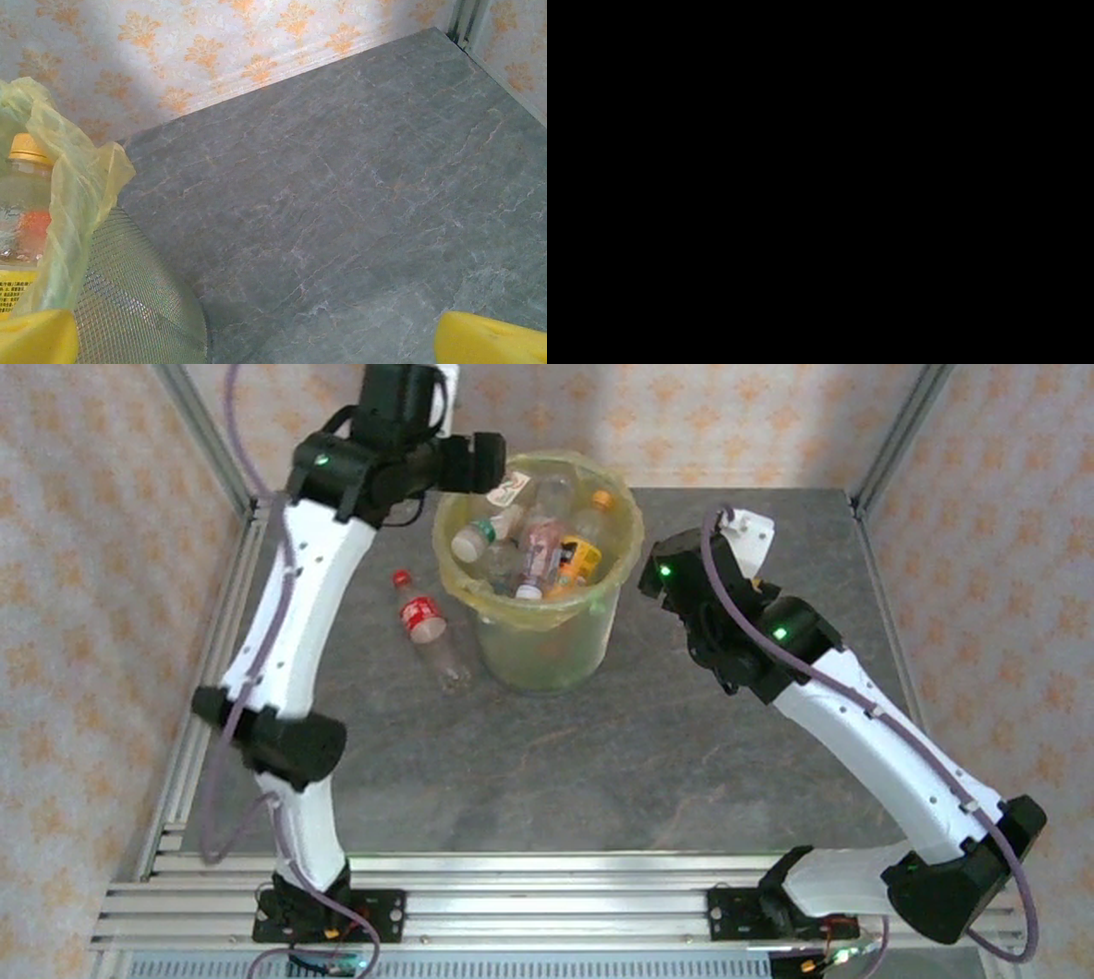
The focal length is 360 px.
> left or right of the gripper, the orange-capped bottle at (23, 151)? Reply in plain English.
Looks like left.
